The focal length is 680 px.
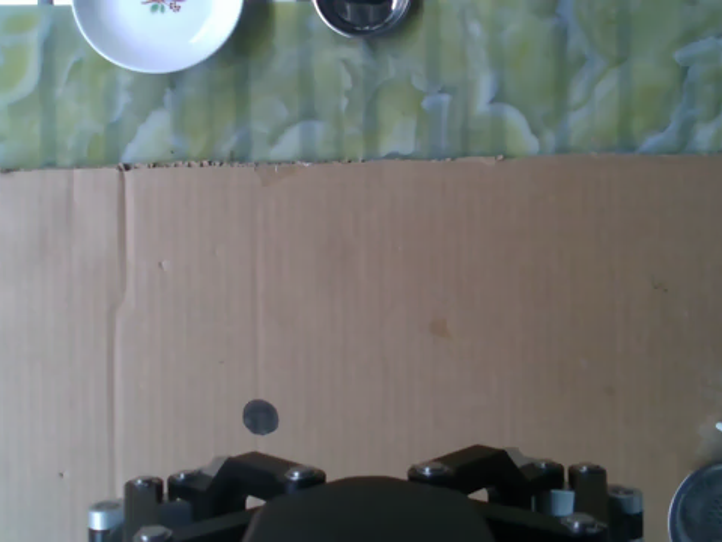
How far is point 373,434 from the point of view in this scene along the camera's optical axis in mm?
424

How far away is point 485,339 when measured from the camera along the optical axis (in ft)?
1.389

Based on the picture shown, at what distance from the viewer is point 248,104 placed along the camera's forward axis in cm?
42.7

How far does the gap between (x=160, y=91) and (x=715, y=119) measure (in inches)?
13.77

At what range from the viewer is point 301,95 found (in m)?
0.427

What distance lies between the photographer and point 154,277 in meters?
0.423

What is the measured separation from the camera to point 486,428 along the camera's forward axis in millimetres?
423

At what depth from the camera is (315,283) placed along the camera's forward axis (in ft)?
1.389

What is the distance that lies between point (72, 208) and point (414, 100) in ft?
0.726

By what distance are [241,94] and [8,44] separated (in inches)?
5.76

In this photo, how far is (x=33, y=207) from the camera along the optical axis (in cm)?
42.3

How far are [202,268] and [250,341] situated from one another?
0.176ft

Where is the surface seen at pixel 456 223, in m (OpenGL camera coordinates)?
(0.060, 0.030, -0.423)

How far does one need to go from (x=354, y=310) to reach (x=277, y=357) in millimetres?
56

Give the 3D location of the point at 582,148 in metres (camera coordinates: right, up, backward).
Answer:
(0.140, 0.078, -0.427)

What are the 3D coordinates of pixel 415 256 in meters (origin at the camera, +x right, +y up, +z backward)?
(0.034, 0.009, -0.423)

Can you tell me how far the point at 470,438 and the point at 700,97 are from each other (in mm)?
260

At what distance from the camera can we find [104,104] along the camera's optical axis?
427 mm
